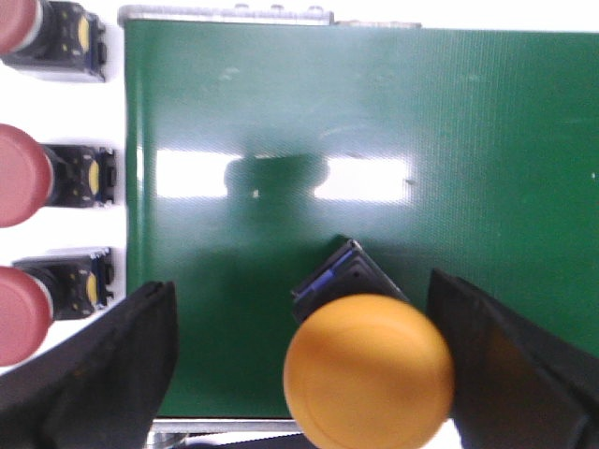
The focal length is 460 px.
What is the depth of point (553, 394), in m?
0.069
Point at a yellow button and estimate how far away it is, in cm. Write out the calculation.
Pixel: (369, 369)
Edges: (284, 371), (453, 371)
Size in the image = 453 - 284 = 169 px
True size ~ 3.9 cm
Distance from the camera = focal length * true size / size in the image = 460 * 3.9 / 169 = 10.6 cm
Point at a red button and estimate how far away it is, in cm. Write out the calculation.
Pixel: (25, 172)
Edges: (26, 133), (26, 219)
Size in the image = 219 - 133 = 86 px
True size ~ 3.1 cm
Distance from the camera = focal length * true size / size in the image = 460 * 3.1 / 86 = 16.6 cm
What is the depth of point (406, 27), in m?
0.172
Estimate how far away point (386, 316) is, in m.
0.108
